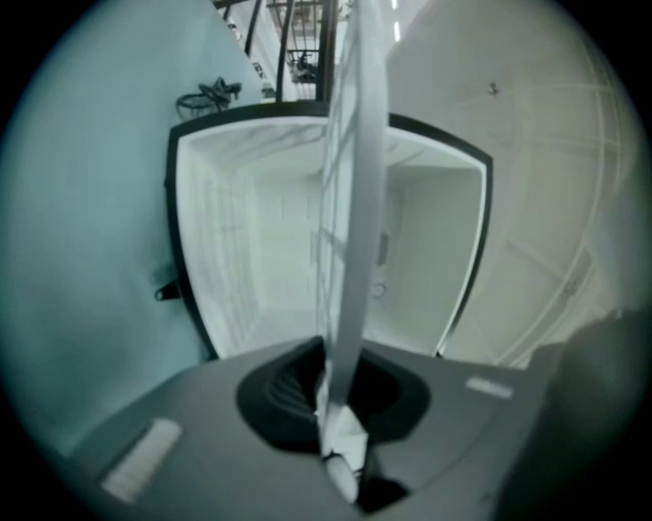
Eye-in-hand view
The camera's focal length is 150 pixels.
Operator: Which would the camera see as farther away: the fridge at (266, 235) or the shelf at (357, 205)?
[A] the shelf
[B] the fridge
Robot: [B] the fridge
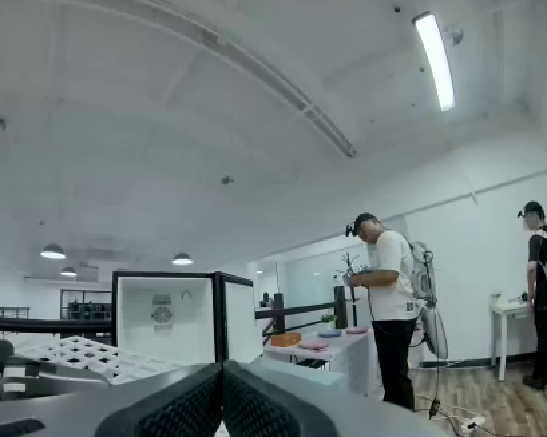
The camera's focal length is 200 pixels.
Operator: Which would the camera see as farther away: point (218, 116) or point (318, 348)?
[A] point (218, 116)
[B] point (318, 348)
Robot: [A] point (218, 116)
